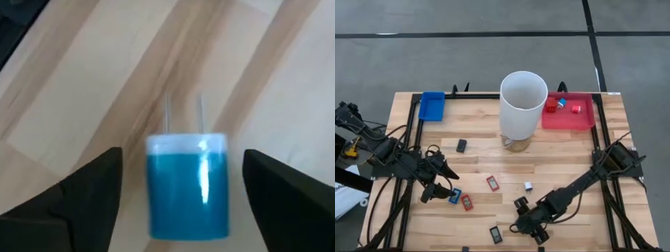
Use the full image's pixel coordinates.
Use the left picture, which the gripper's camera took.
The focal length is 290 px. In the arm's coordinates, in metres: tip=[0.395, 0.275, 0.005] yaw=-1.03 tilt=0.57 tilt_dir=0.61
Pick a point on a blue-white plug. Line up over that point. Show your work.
Blue-white plug: pixel (188, 185)
Spot straight below the gripper: (184, 160)
Gap right in the image ≈ 0.001 m
Gap up in the image ≈ -0.010 m
Image right, in the arm's axes = (cos(yaw), sin(yaw)) = (cos(-1.03), sin(-1.03)) = (0.515, -0.857)
Image up, in the arm's axes = (-sin(yaw), cos(yaw)) = (0.857, 0.515)
Move = gap right × image right + gap up × image up = 0.001 × (0.515, -0.857) + (-0.010) × (0.857, 0.515) = (-0.008, -0.006) m
Target = tip + move = (0.395, 0.275) + (-0.008, -0.006) = (0.387, 0.269) m
Distance to move = √((-0.008)² + (-0.006)²) = 0.010 m
Lined up to begin with (within 0.02 m)? 0.010 < 0.02, so yes
